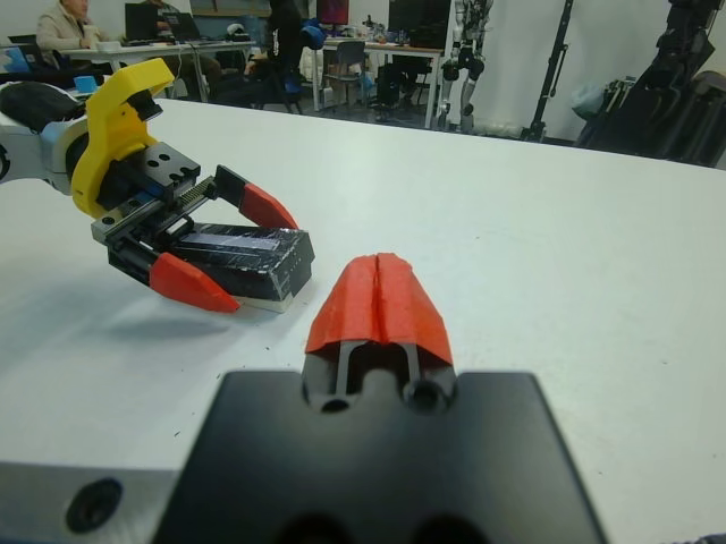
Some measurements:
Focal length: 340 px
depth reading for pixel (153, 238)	22.3cm
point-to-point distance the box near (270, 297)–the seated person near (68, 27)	328.8cm
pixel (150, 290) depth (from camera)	25.4cm
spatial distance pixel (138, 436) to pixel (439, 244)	26.6cm
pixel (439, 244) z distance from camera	32.3cm
